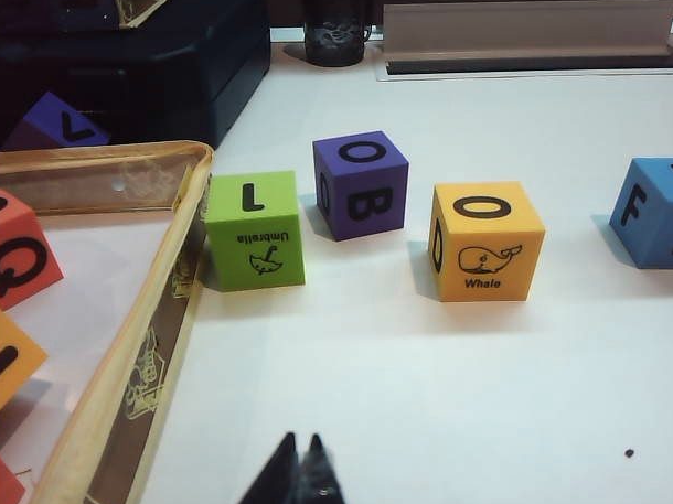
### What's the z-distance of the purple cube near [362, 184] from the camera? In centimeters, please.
31.7

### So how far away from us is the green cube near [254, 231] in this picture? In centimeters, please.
27.6

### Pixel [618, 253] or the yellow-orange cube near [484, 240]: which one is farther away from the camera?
pixel [618, 253]

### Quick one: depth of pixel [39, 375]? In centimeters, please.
25.8

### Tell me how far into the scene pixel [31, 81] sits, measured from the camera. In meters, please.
0.390

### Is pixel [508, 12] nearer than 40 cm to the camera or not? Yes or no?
no

